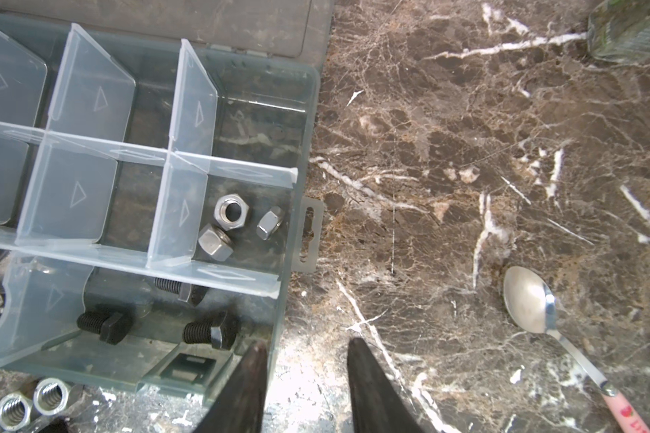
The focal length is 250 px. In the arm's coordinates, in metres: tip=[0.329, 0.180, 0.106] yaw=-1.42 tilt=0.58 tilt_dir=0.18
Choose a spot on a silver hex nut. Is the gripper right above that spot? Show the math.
Silver hex nut: pixel (214, 241)
Where the gripper would land: (307, 298)
Gap right in the image ≈ -0.063 m
Gap up in the image ≈ 0.041 m
Image right, in the arm's axes = (cos(yaw), sin(yaw)) = (cos(-1.42), sin(-1.42)) = (0.150, -0.989)
Image up, in the arm's axes = (-sin(yaw), cos(yaw)) = (0.989, 0.150)
Move = gap right × image right + gap up × image up = -0.063 × (0.150, -0.989) + 0.041 × (0.989, 0.150) = (0.031, 0.068) m
New position = tip + move = (0.329, 0.180) + (0.031, 0.068) = (0.360, 0.248) m
Distance to move = √(0.031² + 0.068²) = 0.075 m
Lined up (within 0.02 m)? 0.075 ≥ 0.02, so no
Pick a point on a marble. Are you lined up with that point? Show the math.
Marble: pixel (484, 161)
Where the gripper would land: (307, 298)
Gap right in the image ≈ 0.143 m
Gap up in the image ≈ 0.101 m
Image right, in the arm's axes = (cos(yaw), sin(yaw)) = (cos(-1.42), sin(-1.42)) = (0.150, -0.989)
Image up, in the arm's axes = (-sin(yaw), cos(yaw)) = (0.989, 0.150)
Move = gap right × image right + gap up × image up = 0.143 × (0.150, -0.989) + 0.101 × (0.989, 0.150) = (0.121, -0.126) m
New position = tip + move = (0.329, 0.180) + (0.121, -0.126) = (0.450, 0.054) m
Distance to move = √(0.121² + (-0.126)²) = 0.175 m
Lined up (within 0.02 m)? 0.175 ≥ 0.02, so no
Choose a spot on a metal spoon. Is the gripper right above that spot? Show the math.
Metal spoon: pixel (530, 302)
Where the gripper would land: (307, 298)
Gap right in the image ≈ 0.160 m
Gap up in the image ≈ -0.001 m
Image right, in the arm's axes = (cos(yaw), sin(yaw)) = (cos(-1.42), sin(-1.42)) = (0.150, -0.989)
Image up, in the arm's axes = (-sin(yaw), cos(yaw)) = (0.989, 0.150)
Move = gap right × image right + gap up × image up = 0.160 × (0.150, -0.989) + (-0.001) × (0.989, 0.150) = (0.023, -0.158) m
New position = tip + move = (0.329, 0.180) + (0.023, -0.158) = (0.352, 0.022) m
Distance to move = √(0.023² + (-0.158)²) = 0.160 m
Lined up (within 0.02 m)? 0.160 ≥ 0.02, so no
